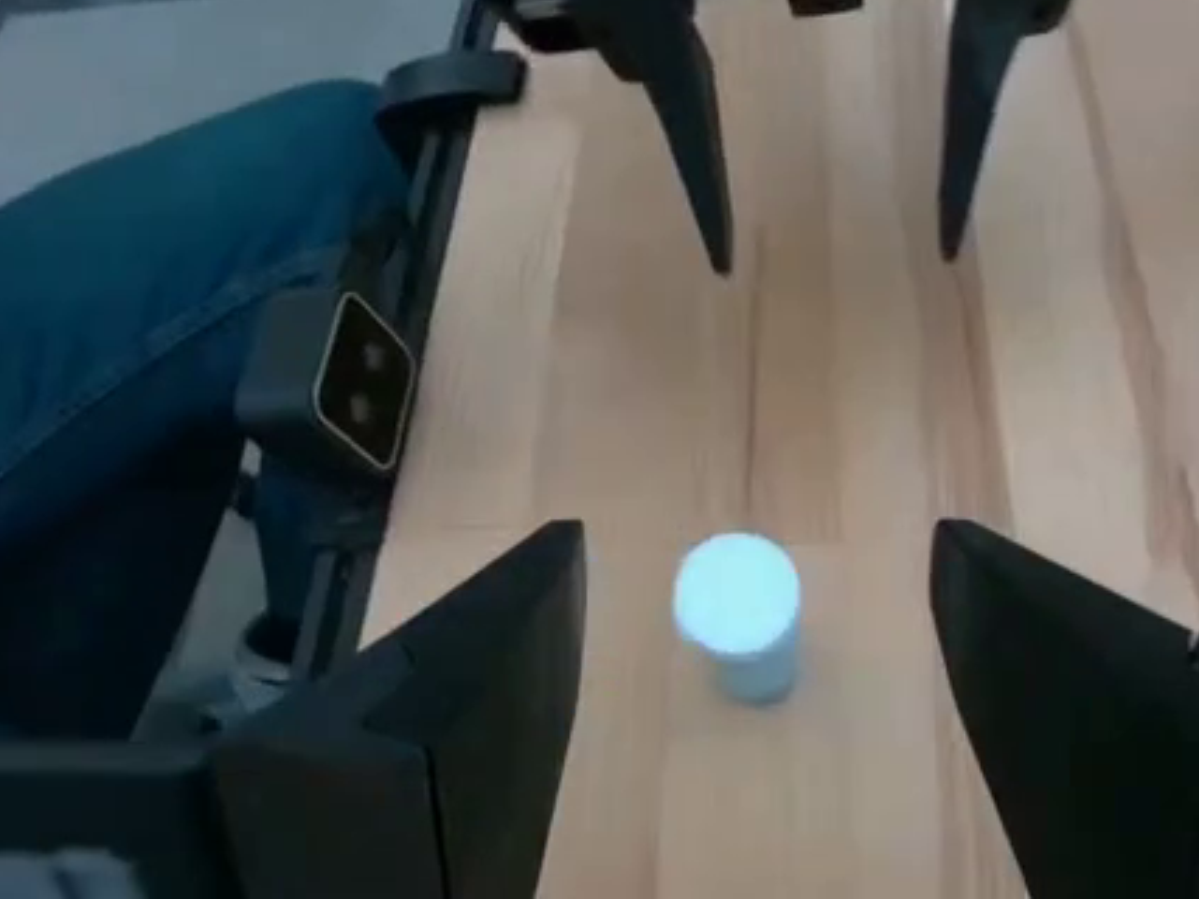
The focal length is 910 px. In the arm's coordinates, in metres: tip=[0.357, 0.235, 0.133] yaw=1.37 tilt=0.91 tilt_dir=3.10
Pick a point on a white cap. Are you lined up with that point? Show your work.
White cap: at (737, 594)
Where the gripper would land if it went straight down: (824, 748)
Error right in the image ~ -0.012 m
Error up in the image ~ 0.021 m
Image right, in the arm's axes = (cos(yaw), sin(yaw)) = (cos(1.37), sin(1.37)) = (0.199, 0.980)
Image up, in the arm's axes = (-sin(yaw), cos(yaw)) = (-0.980, 0.199)
Move = error right * image right + error up * image up = -0.012 * (0.199, 0.980) + 0.021 * (-0.980, 0.199) = (-0.023, -0.008) m
Target = tip + move = (0.357, 0.235) + (-0.023, -0.008) = (0.334, 0.227) m
Length of the move = sqrt((-0.023)**2 + (-0.008)**2) = 0.024 m
Lined up (within 0.02 m)? 0.024 >= 0.02, so no
